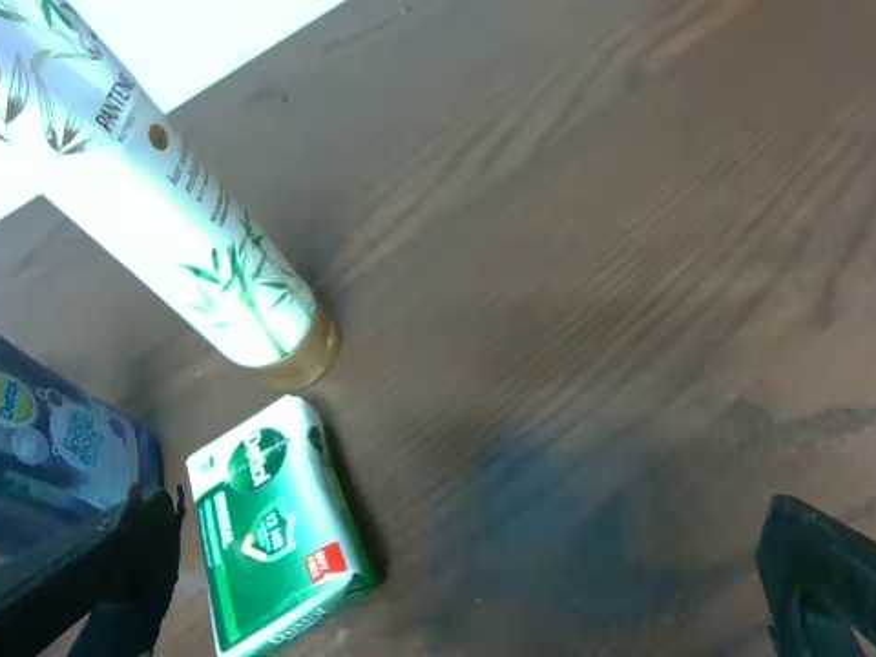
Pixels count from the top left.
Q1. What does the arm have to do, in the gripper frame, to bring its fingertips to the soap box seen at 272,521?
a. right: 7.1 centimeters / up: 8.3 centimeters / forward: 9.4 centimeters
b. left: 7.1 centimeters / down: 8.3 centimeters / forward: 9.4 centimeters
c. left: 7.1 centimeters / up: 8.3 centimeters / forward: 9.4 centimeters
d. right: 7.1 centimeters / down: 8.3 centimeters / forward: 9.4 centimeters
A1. b. left: 7.1 centimeters / down: 8.3 centimeters / forward: 9.4 centimeters

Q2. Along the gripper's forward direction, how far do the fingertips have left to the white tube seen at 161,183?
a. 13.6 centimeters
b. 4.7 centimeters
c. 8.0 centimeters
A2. a. 13.6 centimeters

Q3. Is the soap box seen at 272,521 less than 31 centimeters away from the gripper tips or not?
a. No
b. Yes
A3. b. Yes

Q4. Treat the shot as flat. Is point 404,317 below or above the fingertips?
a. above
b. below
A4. a. above

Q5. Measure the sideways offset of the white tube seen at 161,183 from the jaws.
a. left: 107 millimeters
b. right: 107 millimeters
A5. a. left: 107 millimeters

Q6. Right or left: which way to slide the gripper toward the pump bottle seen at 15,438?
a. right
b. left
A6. b. left

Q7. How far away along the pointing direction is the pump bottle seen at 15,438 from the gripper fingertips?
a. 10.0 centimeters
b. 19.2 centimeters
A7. a. 10.0 centimeters

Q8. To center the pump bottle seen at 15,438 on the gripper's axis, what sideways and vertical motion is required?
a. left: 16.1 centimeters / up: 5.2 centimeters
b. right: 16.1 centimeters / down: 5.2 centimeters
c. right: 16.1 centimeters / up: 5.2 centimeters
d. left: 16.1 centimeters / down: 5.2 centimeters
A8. d. left: 16.1 centimeters / down: 5.2 centimeters

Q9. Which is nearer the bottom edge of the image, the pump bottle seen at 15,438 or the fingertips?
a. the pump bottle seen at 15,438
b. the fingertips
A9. b. the fingertips

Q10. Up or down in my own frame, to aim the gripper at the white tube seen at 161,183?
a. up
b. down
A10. a. up

